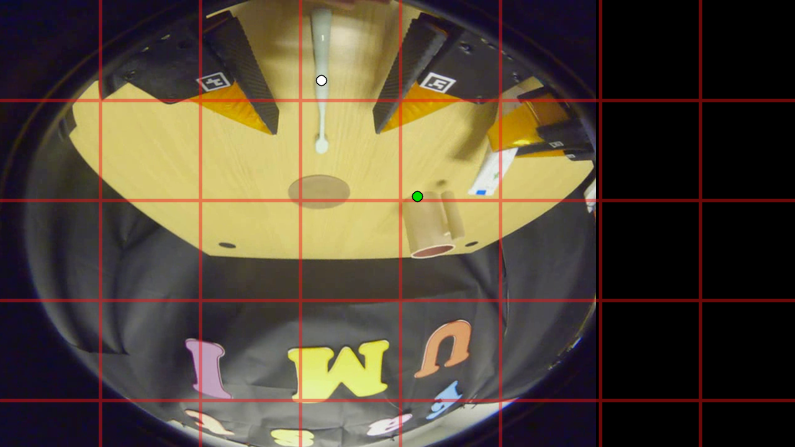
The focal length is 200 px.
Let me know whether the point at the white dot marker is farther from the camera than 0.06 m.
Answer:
yes
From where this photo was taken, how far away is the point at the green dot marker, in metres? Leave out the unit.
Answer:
0.284
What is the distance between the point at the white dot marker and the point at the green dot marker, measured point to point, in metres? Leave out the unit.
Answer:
0.256
